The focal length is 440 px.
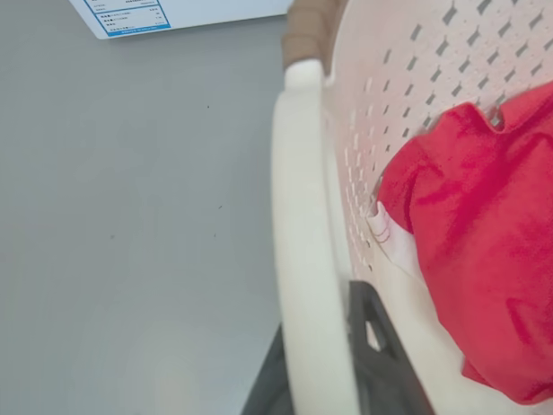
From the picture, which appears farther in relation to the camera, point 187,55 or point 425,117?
point 187,55

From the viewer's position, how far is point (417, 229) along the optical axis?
0.667 ft

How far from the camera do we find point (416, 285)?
205 mm

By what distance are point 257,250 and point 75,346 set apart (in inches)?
4.01

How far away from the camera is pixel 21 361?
0.772ft

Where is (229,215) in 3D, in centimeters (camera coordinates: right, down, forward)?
(-2.4, 0.4, 23.1)

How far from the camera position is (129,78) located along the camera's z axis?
0.253 meters

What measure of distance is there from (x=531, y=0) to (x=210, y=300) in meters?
0.188

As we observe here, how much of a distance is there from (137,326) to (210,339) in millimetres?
37

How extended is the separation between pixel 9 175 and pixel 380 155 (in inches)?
7.73

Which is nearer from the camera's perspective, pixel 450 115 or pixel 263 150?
pixel 450 115

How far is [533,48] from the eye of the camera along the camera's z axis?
0.547 feet

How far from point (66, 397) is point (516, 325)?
21.7 centimetres

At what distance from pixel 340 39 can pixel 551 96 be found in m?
0.139

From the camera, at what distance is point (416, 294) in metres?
0.204

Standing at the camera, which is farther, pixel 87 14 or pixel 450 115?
pixel 87 14

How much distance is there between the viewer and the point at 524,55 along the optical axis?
0.555 ft

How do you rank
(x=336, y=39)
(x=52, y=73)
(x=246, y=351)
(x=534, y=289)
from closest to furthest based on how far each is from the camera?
(x=336, y=39)
(x=534, y=289)
(x=246, y=351)
(x=52, y=73)

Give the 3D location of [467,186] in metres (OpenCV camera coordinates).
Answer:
(0.089, -0.010, 0.198)

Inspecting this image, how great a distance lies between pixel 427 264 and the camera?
20.0 cm

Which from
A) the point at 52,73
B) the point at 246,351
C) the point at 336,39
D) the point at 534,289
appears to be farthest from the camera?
the point at 52,73

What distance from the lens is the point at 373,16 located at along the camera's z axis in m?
0.121

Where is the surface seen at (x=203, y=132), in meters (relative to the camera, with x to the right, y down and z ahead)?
(-0.038, -0.039, 0.241)
